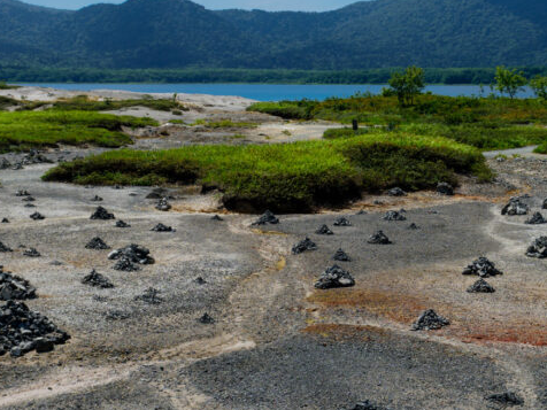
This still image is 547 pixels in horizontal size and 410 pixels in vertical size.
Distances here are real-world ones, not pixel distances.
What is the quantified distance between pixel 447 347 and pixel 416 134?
117ft

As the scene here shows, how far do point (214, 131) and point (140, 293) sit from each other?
5087 centimetres

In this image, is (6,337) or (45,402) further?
(6,337)

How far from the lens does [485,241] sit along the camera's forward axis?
81.0ft

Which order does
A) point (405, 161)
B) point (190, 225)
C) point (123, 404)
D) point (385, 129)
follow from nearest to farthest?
1. point (123, 404)
2. point (190, 225)
3. point (405, 161)
4. point (385, 129)

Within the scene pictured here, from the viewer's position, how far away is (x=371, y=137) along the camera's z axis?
42.2 meters

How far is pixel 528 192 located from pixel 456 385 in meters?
26.8

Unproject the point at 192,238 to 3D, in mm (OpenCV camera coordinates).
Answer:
(-2622, 1123, 25197)

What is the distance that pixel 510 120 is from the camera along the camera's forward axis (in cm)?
7733

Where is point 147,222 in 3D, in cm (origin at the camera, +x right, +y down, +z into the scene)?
(-447, 64, 2759)

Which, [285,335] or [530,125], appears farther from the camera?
[530,125]

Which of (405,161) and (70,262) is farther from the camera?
(405,161)

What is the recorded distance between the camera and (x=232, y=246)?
24.3 m

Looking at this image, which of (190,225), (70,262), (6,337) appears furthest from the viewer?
(190,225)

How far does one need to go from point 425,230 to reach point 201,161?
577 inches

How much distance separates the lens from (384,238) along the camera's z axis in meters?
25.0

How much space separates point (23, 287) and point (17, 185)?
20.6 m

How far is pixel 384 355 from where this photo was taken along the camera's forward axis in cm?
1398

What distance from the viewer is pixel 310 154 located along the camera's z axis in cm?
3836

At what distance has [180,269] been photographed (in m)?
20.8

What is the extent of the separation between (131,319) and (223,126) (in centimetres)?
5532

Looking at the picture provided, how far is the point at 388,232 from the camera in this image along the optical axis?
2686cm

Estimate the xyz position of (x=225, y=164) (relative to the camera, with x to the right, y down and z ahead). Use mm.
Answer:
(-2227, -1964, 36952)
